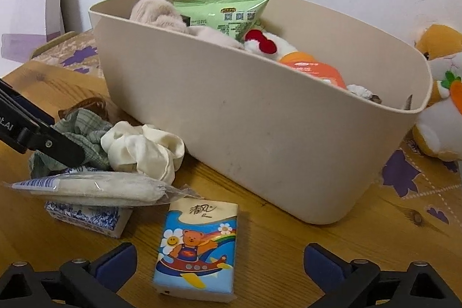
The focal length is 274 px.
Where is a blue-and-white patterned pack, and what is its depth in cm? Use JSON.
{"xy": [87, 219], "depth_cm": 16.6}
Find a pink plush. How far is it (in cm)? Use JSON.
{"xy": [160, 14], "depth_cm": 16.1}
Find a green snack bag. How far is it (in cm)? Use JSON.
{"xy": [229, 12], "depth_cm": 25.0}
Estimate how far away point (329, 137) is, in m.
0.125
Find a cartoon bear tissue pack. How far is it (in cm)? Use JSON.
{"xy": [196, 251], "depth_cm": 15.5}
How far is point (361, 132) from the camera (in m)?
0.113
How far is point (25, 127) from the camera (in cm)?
13.4
